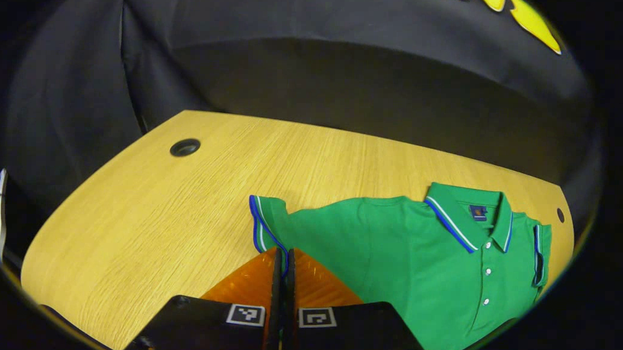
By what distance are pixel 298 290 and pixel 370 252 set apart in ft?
0.399

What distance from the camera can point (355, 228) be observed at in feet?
0.668

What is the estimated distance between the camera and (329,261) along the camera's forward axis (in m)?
0.171

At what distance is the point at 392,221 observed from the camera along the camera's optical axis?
8.33 inches

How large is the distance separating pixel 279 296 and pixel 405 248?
0.163m

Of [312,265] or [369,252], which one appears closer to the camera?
[312,265]

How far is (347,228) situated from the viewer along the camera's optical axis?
7.97 inches

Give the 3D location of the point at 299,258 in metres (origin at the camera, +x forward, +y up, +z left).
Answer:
(0.127, -0.068, 0.008)

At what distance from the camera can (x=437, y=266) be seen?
160 mm

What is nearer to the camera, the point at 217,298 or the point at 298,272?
the point at 217,298

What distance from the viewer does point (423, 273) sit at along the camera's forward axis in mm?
157

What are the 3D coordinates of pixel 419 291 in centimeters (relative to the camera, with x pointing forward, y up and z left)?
(14.1, -13.6, -11.5)

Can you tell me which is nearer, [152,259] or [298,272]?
[298,272]

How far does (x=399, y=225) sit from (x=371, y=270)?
73 mm

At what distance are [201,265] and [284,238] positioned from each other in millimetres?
100

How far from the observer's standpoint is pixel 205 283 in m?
0.144

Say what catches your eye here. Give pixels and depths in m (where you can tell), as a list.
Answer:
- wooden table (152, 224)
- green polo shirt (423, 267): 0.163 m

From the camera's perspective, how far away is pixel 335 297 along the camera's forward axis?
78mm
